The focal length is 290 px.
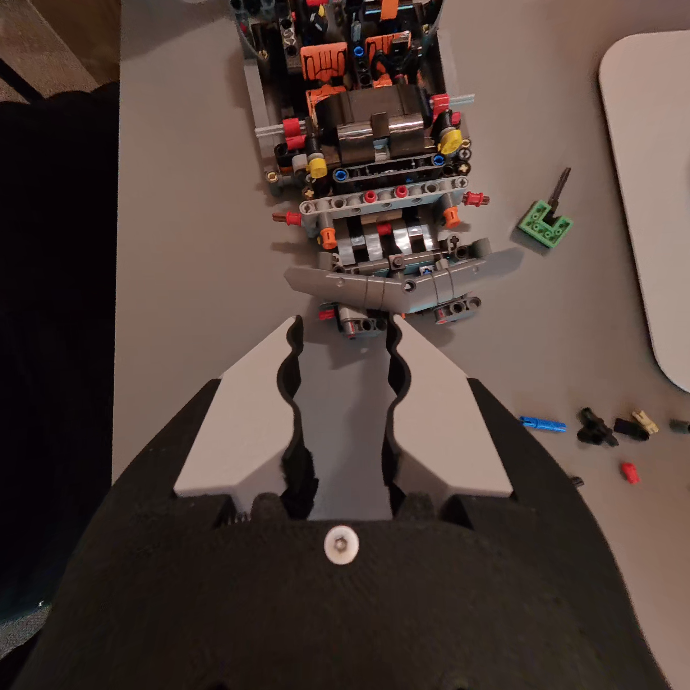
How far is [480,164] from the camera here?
0.178 meters

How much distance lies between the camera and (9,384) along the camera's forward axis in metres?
0.178

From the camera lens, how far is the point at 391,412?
0.265 ft

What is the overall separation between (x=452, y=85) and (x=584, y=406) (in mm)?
196

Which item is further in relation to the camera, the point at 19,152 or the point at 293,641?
the point at 19,152

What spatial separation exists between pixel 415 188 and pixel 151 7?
0.216 m

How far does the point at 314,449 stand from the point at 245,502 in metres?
0.099

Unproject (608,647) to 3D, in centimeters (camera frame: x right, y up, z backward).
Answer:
(3.8, -4.3, -4.1)

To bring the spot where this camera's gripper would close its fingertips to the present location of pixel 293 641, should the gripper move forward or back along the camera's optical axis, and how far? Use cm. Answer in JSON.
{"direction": "back", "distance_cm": 11.3}

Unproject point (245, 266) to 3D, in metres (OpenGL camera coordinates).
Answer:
(-0.058, 0.047, -0.171)

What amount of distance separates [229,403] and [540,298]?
177mm

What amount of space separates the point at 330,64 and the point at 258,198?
7.8cm

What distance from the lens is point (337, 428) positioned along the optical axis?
0.531 ft

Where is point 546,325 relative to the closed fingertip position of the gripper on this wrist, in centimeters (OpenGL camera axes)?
(11.6, -0.3, -1.6)

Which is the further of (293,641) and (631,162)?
(631,162)

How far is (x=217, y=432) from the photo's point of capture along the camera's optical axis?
0.243 ft

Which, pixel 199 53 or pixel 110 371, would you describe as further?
pixel 110 371

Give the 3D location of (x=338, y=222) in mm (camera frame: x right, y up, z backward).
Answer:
(-4, 67, -157)

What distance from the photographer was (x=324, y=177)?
0.143m

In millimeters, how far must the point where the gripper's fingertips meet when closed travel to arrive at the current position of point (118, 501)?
114

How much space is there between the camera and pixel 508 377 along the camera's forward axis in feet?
0.542

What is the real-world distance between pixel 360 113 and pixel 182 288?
13.1 centimetres

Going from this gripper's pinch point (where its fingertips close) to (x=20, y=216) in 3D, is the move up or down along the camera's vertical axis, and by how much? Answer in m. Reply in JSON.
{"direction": "up", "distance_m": 0.076}

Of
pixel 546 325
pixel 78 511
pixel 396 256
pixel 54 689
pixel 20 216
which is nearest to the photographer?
pixel 54 689

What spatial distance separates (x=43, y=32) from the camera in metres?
1.043

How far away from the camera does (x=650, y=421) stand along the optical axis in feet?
0.516

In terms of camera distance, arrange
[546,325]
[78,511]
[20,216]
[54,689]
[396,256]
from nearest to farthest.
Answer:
[54,689] < [396,256] < [546,325] < [20,216] < [78,511]
